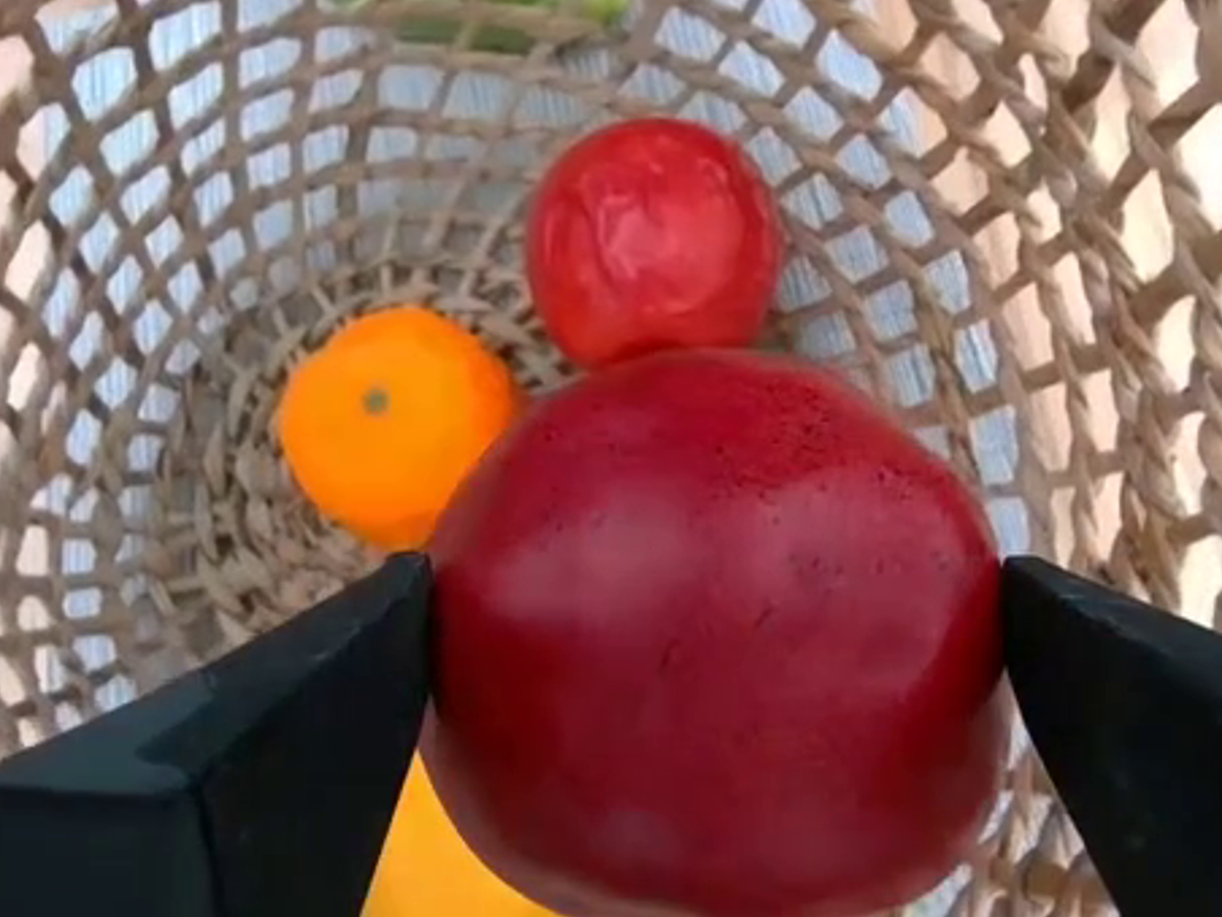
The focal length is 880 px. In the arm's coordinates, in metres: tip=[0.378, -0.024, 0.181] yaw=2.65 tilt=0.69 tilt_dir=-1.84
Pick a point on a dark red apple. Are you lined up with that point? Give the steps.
Dark red apple: at (715, 742)
Where the gripper would land, going straight down: (731, 585)
Offset right in the image ≈ 0.000 m
Offset up in the image ≈ -0.018 m
Image right, in the arm's axes = (cos(yaw), sin(yaw)) = (cos(2.65), sin(2.65)) = (-0.882, 0.472)
Image up, in the arm's axes = (-sin(yaw), cos(yaw)) = (-0.472, -0.882)
Move = offset right × image right + offset up × image up = 0.000 × (-0.882, 0.472) + (-0.018) × (-0.472, -0.882) = (0.008, 0.016) m
Target = tip + move = (0.378, -0.024) + (0.008, 0.016) = (0.386, -0.008) m
Length of the move = √(0.008² + 0.016²) = 0.018 m
Lined up (within 0.02 m)? 0.018 < 0.02, so yes
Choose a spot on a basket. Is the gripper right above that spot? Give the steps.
Basket: at (1147, 374)
Where the gripper would land, going straight down: (731, 585)
Offset right in the image ≈ 0.081 m
Offset up in the image ≈ 0.052 m
Image right, in the arm's axes = (cos(yaw), sin(yaw)) = (cos(2.65), sin(2.65)) = (-0.882, 0.472)
Image up, in the arm's axes = (-sin(yaw), cos(yaw)) = (-0.472, -0.882)
Move = offset right × image right + offset up × image up = 0.081 × (-0.882, 0.472) + 0.052 × (-0.472, -0.882) = (-0.096, -0.008) m
Target = tip + move = (0.378, -0.024) + (-0.096, -0.008) = (0.282, -0.032) m
Length of the move = √((-0.096)² + (-0.008)²) = 0.096 m
Lined up (within 0.02 m)? 0.096 ≥ 0.02, so no
